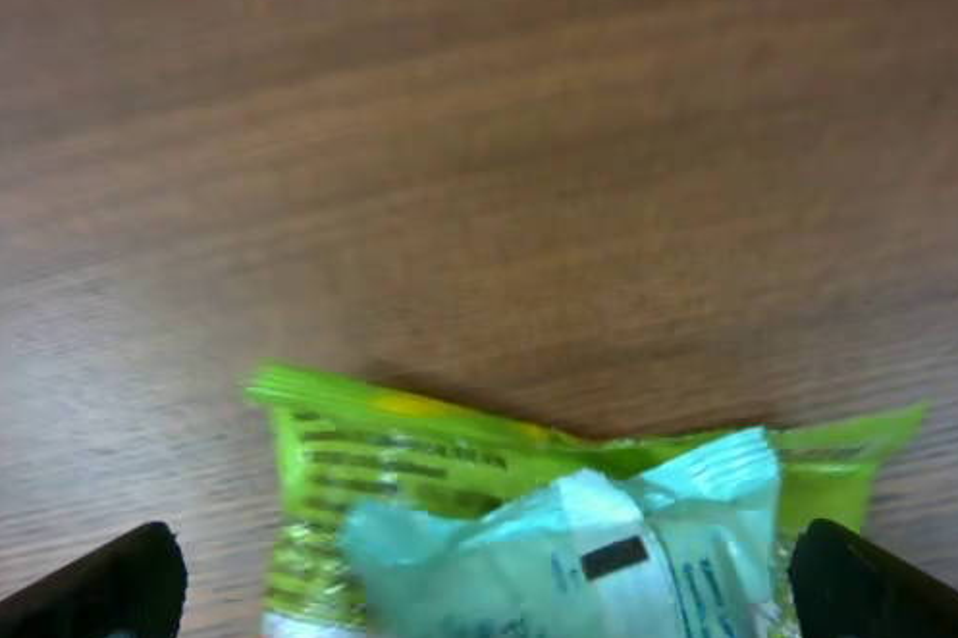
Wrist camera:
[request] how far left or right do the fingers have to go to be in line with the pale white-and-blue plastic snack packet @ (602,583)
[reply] 21 mm to the right
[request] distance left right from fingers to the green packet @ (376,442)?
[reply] 24 mm to the left
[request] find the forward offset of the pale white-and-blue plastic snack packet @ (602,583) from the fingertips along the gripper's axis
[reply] 10 mm
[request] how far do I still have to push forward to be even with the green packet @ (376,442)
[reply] 42 mm
